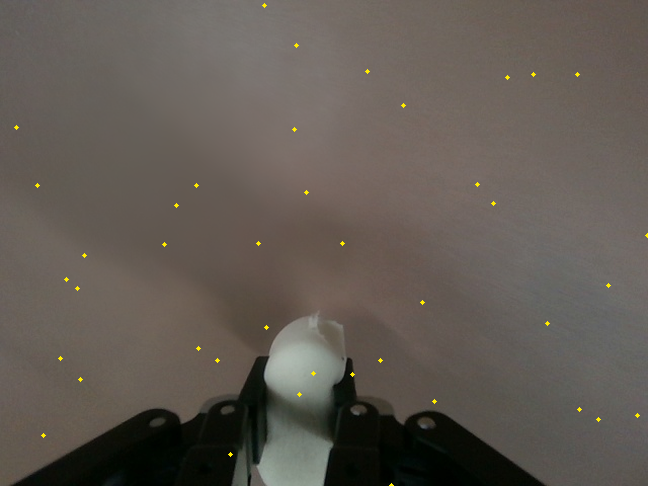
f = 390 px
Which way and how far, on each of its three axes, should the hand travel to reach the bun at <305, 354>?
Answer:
0.3 centimetres right, 2.8 centimetres up, 2.7 centimetres back
